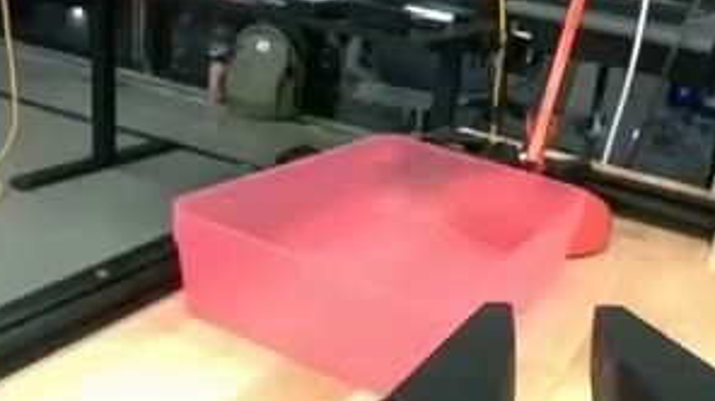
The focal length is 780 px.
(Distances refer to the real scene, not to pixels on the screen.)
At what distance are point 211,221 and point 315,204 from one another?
0.369 feet

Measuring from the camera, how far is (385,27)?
6.992 ft

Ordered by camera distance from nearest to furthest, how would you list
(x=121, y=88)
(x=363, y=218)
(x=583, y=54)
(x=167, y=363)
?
(x=167, y=363)
(x=363, y=218)
(x=583, y=54)
(x=121, y=88)

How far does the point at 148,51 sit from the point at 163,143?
3.622ft

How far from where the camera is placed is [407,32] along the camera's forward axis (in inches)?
83.67

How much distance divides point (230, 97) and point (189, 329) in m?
3.696

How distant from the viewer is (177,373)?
0.430 meters

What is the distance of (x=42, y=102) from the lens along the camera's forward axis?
3.845 meters

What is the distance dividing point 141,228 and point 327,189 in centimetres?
228.2

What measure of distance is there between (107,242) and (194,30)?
202.8 cm

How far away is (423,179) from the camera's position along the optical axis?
657 mm

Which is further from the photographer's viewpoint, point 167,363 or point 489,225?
point 489,225

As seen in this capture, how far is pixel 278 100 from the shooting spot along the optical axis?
3.924 metres

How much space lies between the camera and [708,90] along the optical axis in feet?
3.045

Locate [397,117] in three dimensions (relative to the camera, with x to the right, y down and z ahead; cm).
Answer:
(19.2, -38.2, 361.2)

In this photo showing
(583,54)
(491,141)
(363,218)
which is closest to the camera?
(363,218)

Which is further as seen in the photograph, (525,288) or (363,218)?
(363,218)

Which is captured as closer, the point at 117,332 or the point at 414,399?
the point at 414,399

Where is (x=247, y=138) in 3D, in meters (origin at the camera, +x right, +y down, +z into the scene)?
(-0.507, -0.294, 3.854)

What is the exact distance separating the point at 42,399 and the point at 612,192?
0.553 meters

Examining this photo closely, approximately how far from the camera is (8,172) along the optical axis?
305.7 cm

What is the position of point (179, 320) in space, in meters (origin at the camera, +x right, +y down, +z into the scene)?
(-0.102, 0.070, 0.481)

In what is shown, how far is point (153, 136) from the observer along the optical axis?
12.209 feet
